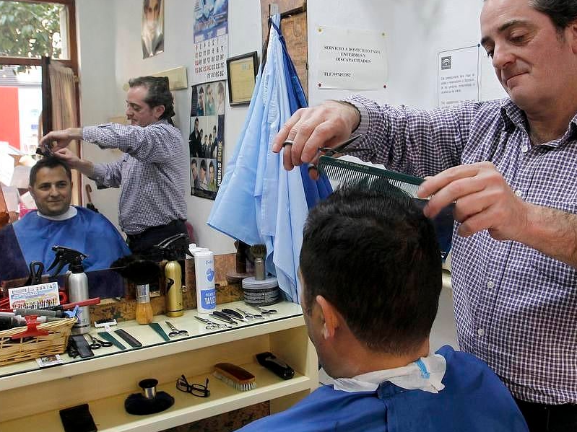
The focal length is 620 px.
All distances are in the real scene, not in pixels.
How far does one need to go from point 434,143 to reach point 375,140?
0.56 feet

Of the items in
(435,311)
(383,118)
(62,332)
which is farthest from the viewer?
(62,332)

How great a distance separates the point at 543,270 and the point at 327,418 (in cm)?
54

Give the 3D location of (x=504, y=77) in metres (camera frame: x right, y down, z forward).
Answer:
(0.48, -0.31, 1.34)

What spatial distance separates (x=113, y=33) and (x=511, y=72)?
57.7 inches

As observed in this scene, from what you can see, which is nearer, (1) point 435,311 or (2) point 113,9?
(1) point 435,311

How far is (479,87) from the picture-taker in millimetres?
2145

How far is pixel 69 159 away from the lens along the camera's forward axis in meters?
2.16

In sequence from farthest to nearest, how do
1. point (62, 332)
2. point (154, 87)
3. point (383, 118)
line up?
point (154, 87), point (62, 332), point (383, 118)

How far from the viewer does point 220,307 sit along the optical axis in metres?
2.47

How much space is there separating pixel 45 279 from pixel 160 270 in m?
0.40

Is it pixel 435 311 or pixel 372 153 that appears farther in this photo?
pixel 372 153

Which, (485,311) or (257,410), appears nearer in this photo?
(485,311)

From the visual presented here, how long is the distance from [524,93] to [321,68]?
1.35 metres

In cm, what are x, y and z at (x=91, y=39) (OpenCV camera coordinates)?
(-68, -61, 218)

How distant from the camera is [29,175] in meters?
2.10

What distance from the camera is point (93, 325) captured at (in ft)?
7.31

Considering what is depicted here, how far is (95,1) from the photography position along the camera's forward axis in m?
2.19

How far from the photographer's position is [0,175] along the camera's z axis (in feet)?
6.77

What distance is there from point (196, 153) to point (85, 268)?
1.94 feet

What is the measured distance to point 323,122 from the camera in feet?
4.35

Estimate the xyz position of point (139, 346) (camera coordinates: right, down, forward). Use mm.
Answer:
(-471, 416, 2024)

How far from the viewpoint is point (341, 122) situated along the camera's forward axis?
1.37 meters
